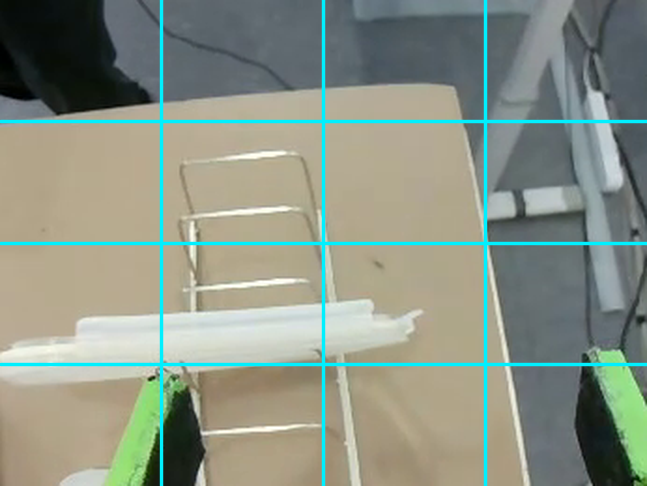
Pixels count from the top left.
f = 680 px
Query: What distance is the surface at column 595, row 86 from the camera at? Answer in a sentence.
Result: Seen from the camera, the surface at column 595, row 86 lies at a depth of 1.54 m.
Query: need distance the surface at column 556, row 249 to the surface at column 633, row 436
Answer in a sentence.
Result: A straight line from the surface at column 556, row 249 to the surface at column 633, row 436 would be 1.36 m long.
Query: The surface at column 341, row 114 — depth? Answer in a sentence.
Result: In camera coordinates, the surface at column 341, row 114 has a depth of 0.49 m.
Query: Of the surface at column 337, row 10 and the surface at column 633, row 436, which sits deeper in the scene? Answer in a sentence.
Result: From the camera's viewpoint, the farther of the surface at column 337, row 10 and the surface at column 633, row 436 is the surface at column 337, row 10.
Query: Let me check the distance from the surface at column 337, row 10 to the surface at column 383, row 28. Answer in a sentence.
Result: The surface at column 337, row 10 and the surface at column 383, row 28 sit about 0.13 m from each other.
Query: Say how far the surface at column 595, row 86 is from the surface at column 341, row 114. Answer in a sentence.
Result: The vector from the surface at column 595, row 86 to the surface at column 341, row 114 has a length of 1.26 m.
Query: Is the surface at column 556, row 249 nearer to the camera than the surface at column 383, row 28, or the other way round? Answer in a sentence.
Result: In the comparison between the surface at column 383, row 28 and the surface at column 556, row 249, the closer to the camera is the surface at column 556, row 249.
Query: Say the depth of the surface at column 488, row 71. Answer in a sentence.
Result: Measured from the camera, the surface at column 488, row 71 is 1.57 m away.
